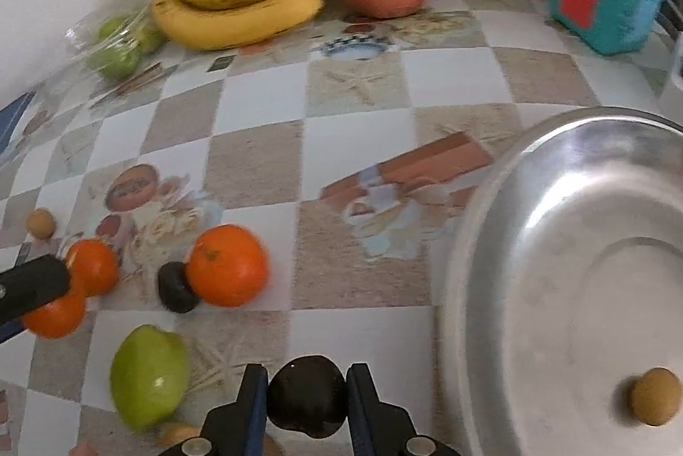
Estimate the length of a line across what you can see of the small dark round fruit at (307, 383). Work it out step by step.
Physical span ≈ 2.6 cm
Edge pixels: (307, 355), (307, 435)
Span in pixels = 435 - 355 = 80 px
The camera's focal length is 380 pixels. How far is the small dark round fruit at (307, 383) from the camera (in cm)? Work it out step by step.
Distance from the camera = focal length · physical span / span in pixels = 380 · 2.6 / 80 = 12.3 cm
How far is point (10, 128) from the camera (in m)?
0.424
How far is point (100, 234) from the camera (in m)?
0.249
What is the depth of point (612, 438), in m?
0.115
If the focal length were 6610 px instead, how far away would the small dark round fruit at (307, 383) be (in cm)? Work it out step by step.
Distance from the camera = focal length · physical span / span in pixels = 6610 · 2.6 / 80 = 214.8 cm
